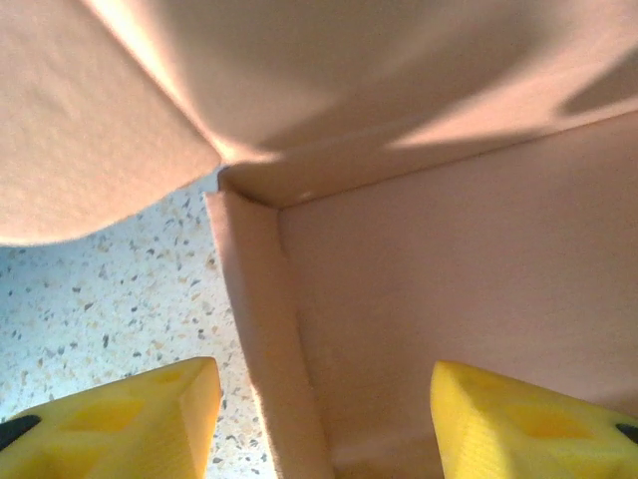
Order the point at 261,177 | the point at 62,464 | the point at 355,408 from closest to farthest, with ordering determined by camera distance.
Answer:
the point at 62,464, the point at 261,177, the point at 355,408

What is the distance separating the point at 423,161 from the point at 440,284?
4.2 centimetres

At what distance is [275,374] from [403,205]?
0.232 ft

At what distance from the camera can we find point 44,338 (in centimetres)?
14.0

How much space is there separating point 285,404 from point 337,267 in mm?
48

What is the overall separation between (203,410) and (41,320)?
0.313 ft

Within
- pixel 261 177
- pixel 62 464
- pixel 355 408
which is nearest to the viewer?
pixel 62 464

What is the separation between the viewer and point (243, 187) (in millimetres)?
112

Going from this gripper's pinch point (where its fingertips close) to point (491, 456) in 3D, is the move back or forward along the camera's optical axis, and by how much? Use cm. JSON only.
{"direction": "back", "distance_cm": 3.1}

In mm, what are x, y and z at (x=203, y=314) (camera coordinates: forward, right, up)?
(137, -41, -27)

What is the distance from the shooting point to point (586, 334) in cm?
12.6

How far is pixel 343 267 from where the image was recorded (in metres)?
0.135

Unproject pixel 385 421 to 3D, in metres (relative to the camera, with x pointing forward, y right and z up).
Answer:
(0.128, 0.022, -0.061)

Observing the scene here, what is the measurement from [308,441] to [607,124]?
0.476 ft

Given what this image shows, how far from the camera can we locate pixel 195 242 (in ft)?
0.458

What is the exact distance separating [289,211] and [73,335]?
9.0 cm

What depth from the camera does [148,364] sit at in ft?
0.446

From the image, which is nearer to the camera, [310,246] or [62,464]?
[62,464]

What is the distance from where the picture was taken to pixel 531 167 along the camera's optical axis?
0.439 ft

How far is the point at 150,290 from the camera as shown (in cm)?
13.9

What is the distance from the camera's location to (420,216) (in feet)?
0.442

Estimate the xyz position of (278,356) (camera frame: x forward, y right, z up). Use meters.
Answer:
(0.109, -0.011, -0.033)

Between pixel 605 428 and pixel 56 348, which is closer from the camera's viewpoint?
pixel 605 428

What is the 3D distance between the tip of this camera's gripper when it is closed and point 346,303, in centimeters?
4.3

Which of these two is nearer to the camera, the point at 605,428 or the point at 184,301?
the point at 605,428

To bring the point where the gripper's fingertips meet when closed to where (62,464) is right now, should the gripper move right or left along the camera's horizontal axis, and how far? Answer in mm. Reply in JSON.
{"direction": "left", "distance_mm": 41}

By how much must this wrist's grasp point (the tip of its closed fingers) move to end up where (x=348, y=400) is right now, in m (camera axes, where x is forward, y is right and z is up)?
(0.037, 0.009, -0.020)
